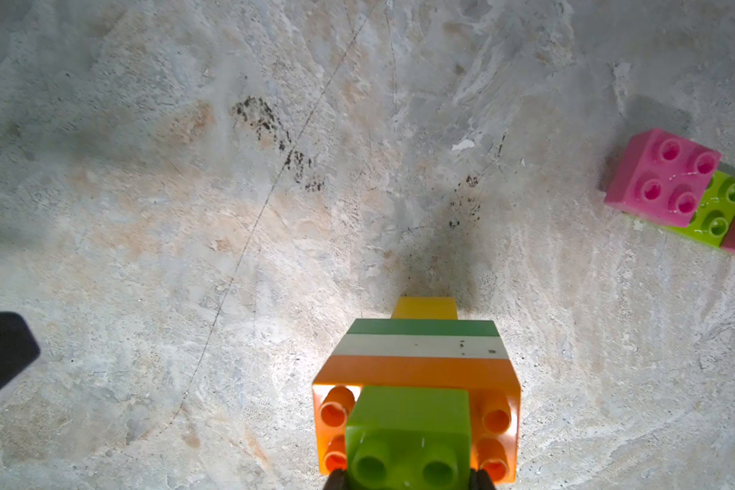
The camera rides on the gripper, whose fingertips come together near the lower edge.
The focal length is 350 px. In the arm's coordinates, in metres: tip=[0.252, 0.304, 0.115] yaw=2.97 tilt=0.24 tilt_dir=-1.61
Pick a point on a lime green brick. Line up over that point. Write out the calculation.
Lime green brick: pixel (410, 429)
Spot straight below the gripper: (415, 489)
Offset right in the picture ≈ -0.002 m
Offset up in the picture ≈ 0.021 m
Picture right, in the arm's axes = (cos(yaw), sin(yaw)) = (cos(2.97), sin(2.97)) = (-0.985, 0.171)
Picture up, in the arm's axes = (-sin(yaw), cos(yaw)) = (-0.171, -0.985)
Move = offset right × picture right + offset up × picture up = -0.002 × (-0.985, 0.171) + 0.021 × (-0.171, -0.985) = (-0.002, -0.021) m
Target = tip + move = (0.252, 0.304) + (-0.002, -0.021) = (0.250, 0.283) m
Distance to move = √((-0.002)² + (-0.021)²) = 0.021 m
Lined up before the move (within 0.02 m)? 0.021 ≥ 0.02, so no
